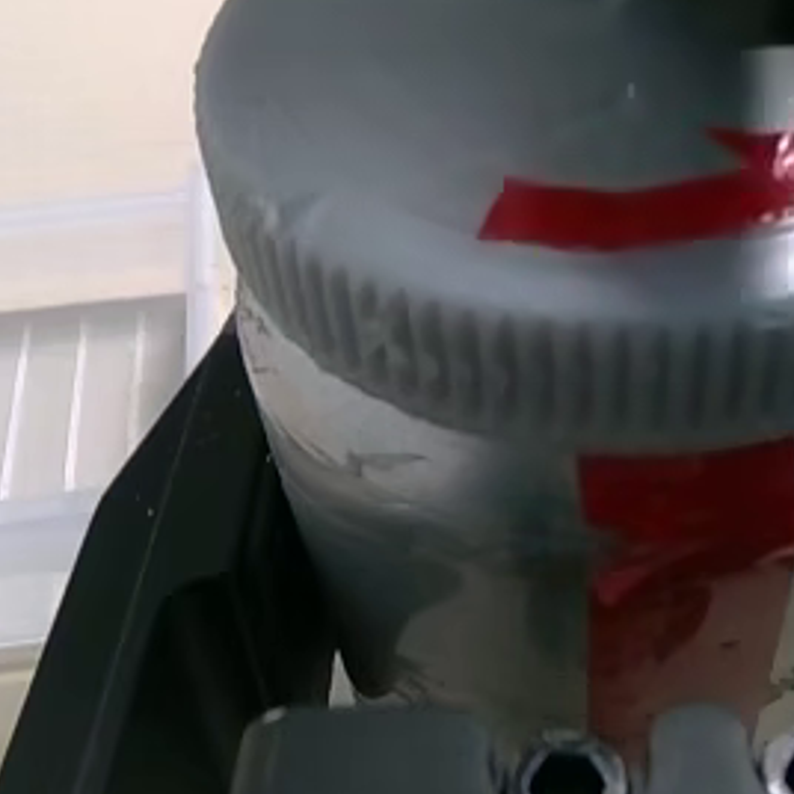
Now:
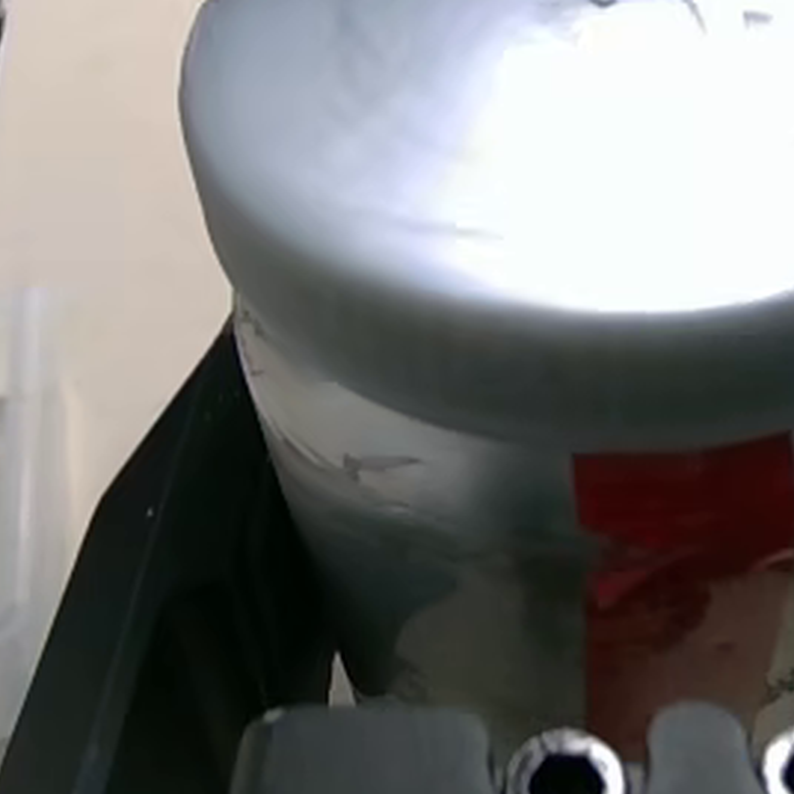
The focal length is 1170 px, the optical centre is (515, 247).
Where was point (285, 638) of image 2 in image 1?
on the gripper
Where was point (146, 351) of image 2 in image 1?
hidden
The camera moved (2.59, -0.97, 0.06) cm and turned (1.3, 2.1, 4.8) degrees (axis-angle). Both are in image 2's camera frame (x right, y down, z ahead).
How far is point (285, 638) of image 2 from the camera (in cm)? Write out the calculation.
Same point in image 1: it moves with the camera, so can't triangulate
Depth by eye ≈ 9.7 cm
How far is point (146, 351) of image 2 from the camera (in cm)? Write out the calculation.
Same point in image 1: hidden, so can't triangulate
Depth by eye ≈ 29.2 cm
